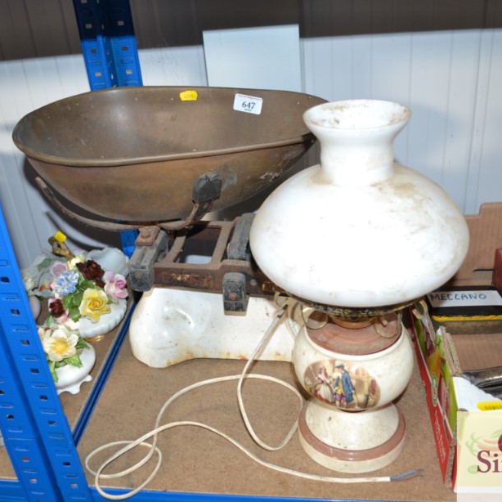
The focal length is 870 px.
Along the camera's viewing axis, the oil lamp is 3 ft out.
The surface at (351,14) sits 5 ft from the camera.
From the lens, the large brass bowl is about 4 ft away.
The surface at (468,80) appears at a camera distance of 5 ft.
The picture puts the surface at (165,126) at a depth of 4 ft.
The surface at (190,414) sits 4 ft from the camera.
